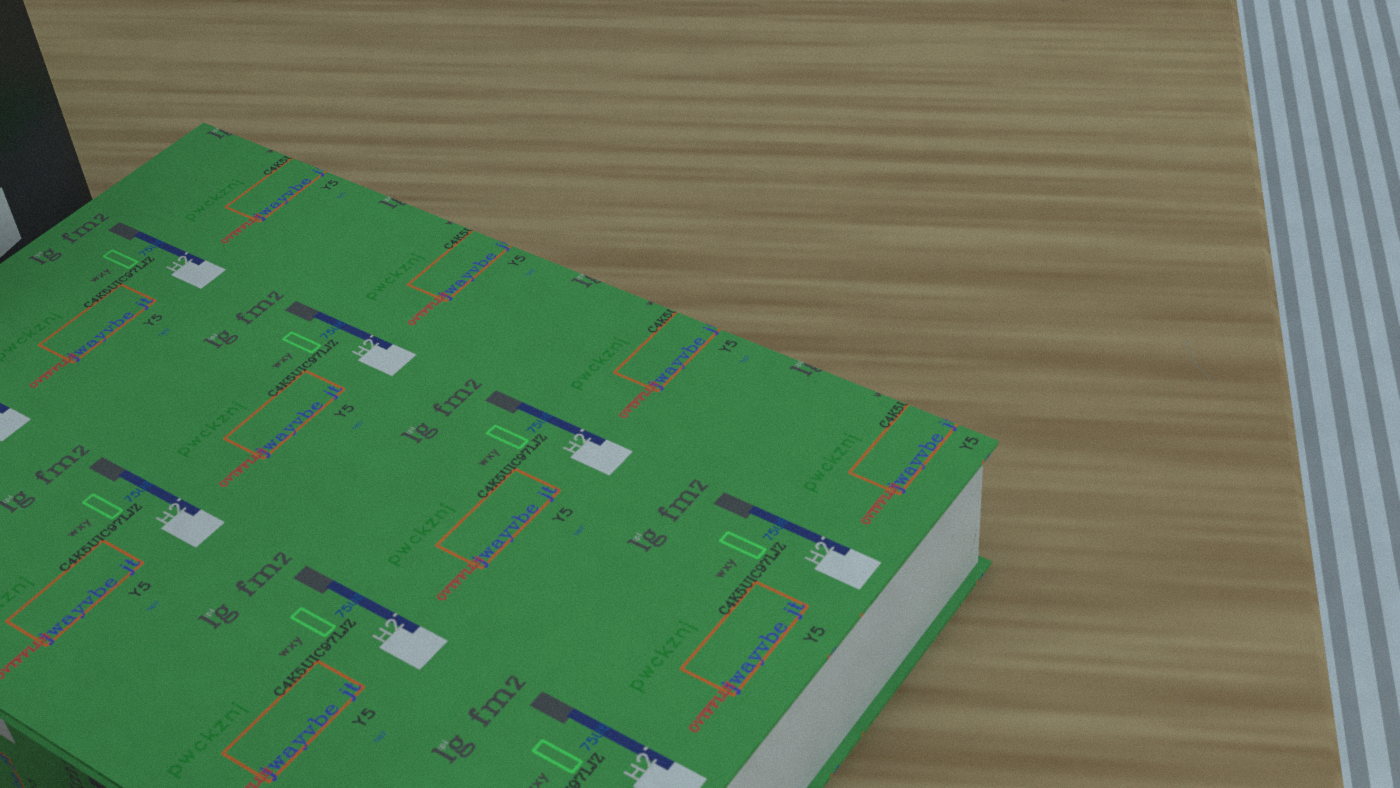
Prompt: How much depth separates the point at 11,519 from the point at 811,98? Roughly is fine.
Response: 0.14 m.

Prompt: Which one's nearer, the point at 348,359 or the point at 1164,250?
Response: The point at 348,359.

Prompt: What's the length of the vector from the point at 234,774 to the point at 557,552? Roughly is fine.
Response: 0.06 m.

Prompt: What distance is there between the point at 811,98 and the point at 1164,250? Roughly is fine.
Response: 0.10 m.

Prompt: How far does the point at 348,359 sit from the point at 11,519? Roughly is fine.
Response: 0.07 m.

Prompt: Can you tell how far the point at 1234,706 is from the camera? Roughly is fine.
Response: 0.32 m.

